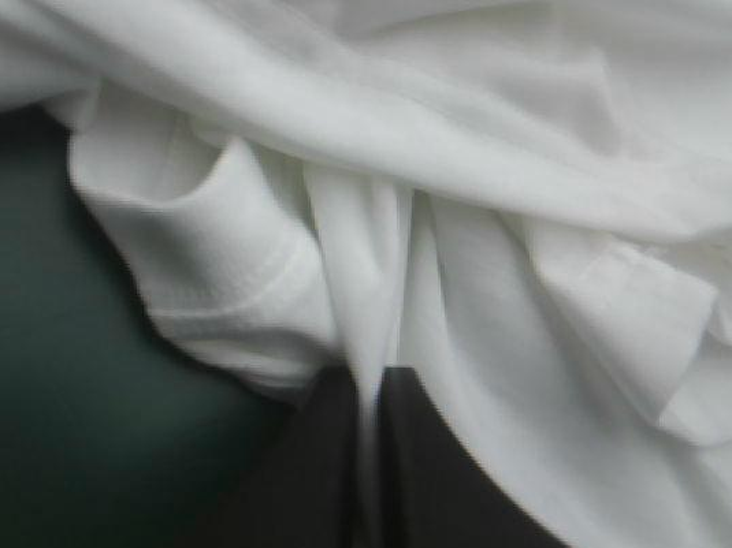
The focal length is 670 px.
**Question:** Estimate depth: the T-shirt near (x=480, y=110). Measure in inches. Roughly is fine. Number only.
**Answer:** 4

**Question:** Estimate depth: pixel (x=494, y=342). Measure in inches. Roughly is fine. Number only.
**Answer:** 4

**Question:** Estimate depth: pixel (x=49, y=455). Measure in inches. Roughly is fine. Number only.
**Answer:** 4

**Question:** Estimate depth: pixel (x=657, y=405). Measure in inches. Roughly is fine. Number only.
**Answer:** 4

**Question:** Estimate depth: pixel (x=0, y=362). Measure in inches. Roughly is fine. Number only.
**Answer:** 4

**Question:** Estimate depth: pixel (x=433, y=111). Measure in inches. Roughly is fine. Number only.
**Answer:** 4

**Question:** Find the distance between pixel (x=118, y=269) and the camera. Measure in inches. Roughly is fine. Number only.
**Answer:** 4

